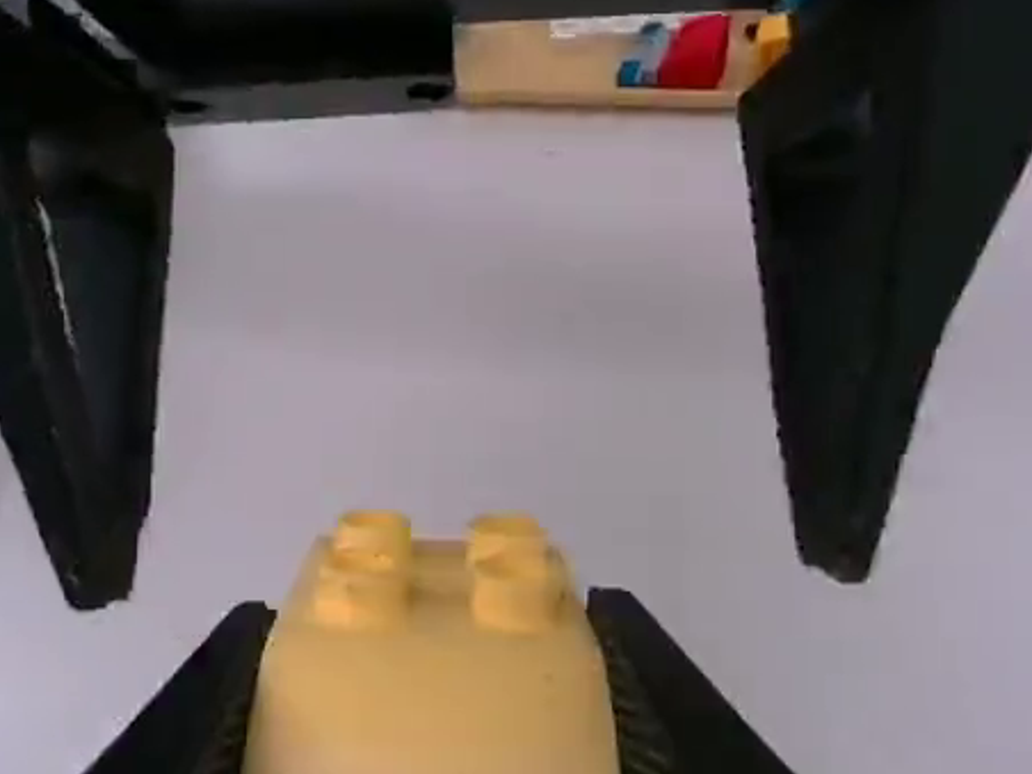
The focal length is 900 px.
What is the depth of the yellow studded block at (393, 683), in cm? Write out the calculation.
True size ≈ 3.0 cm
Opposite edges: (259, 683), (606, 683)
Size in the image = 606 - 259 = 347 px
Distance from the camera = focal length · true size / size in the image = 900 · 3.0 / 347 = 7.8 cm
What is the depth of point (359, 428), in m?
0.370
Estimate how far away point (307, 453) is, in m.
0.367
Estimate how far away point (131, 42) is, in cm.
13.5
